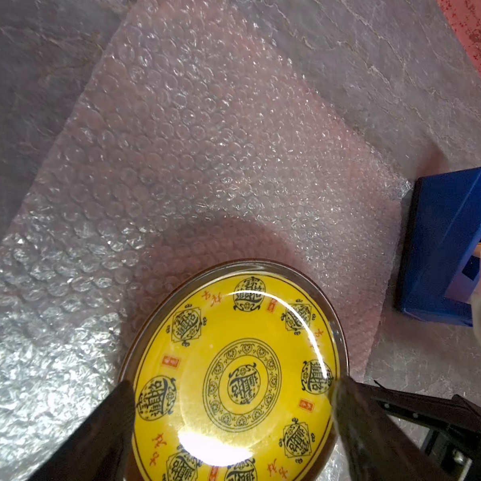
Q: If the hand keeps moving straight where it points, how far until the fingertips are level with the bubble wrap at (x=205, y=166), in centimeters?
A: 13
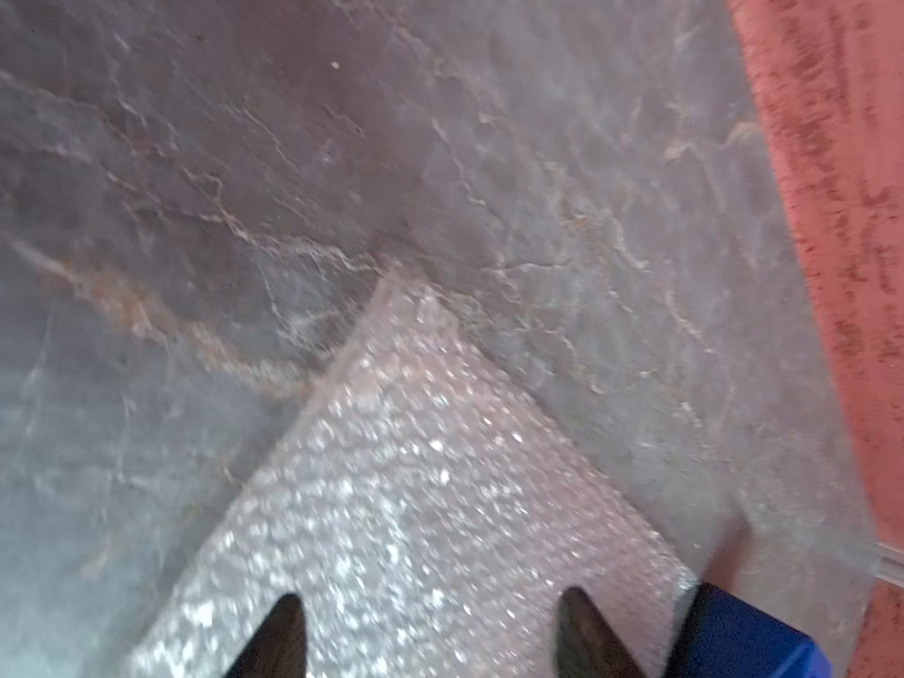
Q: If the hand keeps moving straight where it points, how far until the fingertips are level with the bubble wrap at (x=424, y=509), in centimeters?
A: 8
